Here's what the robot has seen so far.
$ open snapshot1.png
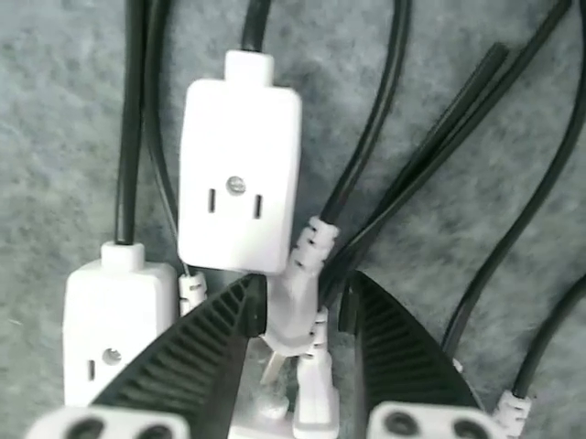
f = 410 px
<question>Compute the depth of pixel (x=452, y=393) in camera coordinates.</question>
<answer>It's 8.3 cm away.</answer>
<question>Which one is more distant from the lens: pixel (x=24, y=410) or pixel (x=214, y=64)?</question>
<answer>Pixel (x=24, y=410) is the more distant one.</answer>
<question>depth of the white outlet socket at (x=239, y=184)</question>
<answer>Depth: 11.0 cm.</answer>
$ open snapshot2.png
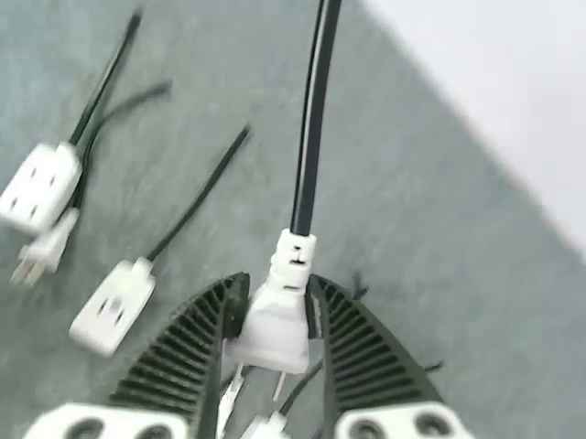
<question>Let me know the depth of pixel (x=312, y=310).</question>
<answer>Around 11.7 cm.</answer>
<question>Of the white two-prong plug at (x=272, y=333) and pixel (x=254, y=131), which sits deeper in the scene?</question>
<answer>Pixel (x=254, y=131) sits farther back.</answer>
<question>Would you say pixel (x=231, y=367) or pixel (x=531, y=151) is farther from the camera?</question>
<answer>The more distant is pixel (x=531, y=151).</answer>
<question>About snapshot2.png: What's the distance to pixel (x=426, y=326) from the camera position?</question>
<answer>Somewhere near 35.8 cm.</answer>
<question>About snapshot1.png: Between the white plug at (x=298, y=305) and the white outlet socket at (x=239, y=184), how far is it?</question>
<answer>About 4.1 cm apart.</answer>
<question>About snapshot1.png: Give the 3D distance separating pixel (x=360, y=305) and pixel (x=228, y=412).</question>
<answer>It's about 4.2 cm.</answer>
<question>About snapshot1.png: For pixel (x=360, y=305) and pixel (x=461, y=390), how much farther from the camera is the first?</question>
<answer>It's 2.8 cm deeper.</answer>
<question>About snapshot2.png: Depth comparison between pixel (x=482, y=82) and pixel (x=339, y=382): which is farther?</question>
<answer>Pixel (x=482, y=82) is the more distant one.</answer>
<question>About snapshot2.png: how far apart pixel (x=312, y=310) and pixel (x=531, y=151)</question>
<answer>Around 38.6 cm, point to point.</answer>
